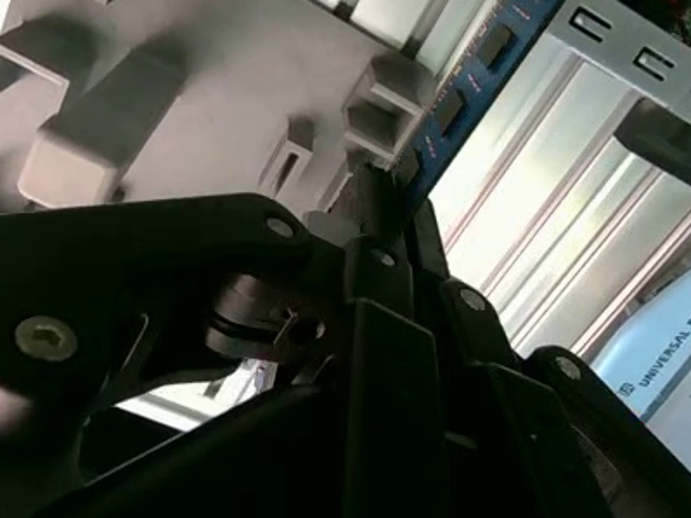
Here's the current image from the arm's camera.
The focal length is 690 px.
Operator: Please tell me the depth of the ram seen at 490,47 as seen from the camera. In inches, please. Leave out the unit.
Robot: 5.7
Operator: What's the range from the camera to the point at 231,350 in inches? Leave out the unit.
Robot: 4.4
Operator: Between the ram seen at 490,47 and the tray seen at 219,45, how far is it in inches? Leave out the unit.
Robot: 9.0
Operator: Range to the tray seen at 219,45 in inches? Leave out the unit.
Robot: 13.5
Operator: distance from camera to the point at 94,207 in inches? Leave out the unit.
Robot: 3.9
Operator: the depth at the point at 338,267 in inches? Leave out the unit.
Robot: 4.8
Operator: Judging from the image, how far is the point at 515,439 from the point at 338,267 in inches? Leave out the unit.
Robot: 1.8
